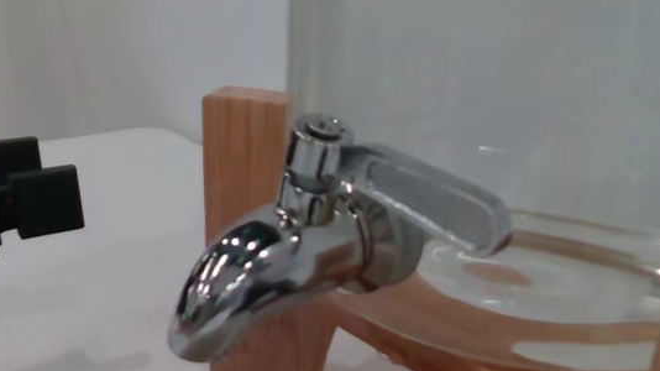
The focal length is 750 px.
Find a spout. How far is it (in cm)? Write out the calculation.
Position in the image: (271, 261)
Opposite edges: (171, 325), (354, 214)
Apparent span = √((354 - 171)² + (325 - 214)²) = 214 px
Real span ≈ 5.1 cm
Depth = focal length × real span / apparent span = 750 × 5.1 / 214 = 17.9 cm
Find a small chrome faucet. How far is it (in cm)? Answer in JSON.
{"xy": [354, 217], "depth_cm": 18.2}
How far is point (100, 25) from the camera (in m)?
0.747
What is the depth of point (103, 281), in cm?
43.9
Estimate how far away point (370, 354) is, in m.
0.385
